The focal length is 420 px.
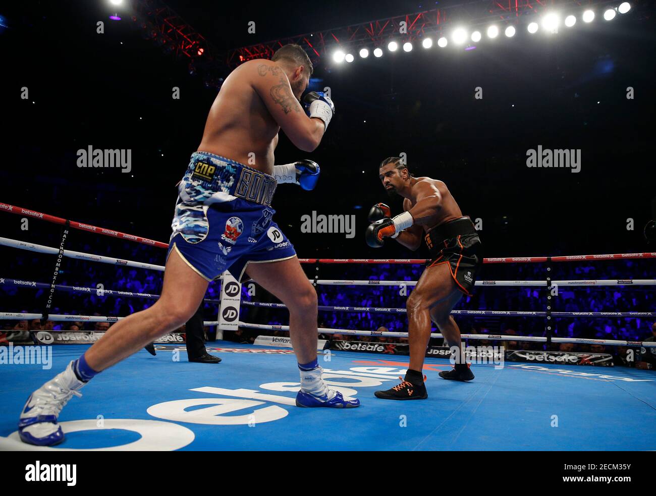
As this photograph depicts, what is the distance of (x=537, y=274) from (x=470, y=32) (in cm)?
545

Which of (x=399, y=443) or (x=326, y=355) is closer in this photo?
(x=399, y=443)

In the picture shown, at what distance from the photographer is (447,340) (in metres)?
2.95

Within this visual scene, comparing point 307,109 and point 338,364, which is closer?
point 307,109

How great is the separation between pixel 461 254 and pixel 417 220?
37 centimetres

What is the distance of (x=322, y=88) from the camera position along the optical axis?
9.65m

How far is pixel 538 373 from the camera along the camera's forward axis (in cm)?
326

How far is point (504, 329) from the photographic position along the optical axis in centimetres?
865

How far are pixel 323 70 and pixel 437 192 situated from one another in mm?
7271

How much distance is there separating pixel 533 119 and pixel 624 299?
4300 millimetres

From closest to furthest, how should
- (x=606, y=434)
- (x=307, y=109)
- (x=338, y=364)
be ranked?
(x=606, y=434)
(x=307, y=109)
(x=338, y=364)

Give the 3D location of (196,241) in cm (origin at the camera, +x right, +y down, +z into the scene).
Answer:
(-43, -2, 136)

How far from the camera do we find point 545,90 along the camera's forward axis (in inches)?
355

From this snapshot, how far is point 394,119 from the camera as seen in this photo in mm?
10484

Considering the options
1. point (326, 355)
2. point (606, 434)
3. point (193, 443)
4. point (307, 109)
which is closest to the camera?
point (193, 443)

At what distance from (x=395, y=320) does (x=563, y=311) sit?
136 inches

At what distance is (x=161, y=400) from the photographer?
1.65m

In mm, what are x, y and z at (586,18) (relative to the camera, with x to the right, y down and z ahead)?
(3767, -3343, 6133)

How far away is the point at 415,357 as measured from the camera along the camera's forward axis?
7.18 feet

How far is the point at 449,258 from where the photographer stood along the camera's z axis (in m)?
2.59

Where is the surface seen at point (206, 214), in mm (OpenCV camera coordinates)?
(-405, -113, 1402)

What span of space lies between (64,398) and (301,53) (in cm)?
151

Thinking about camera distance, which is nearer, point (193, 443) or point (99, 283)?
point (193, 443)
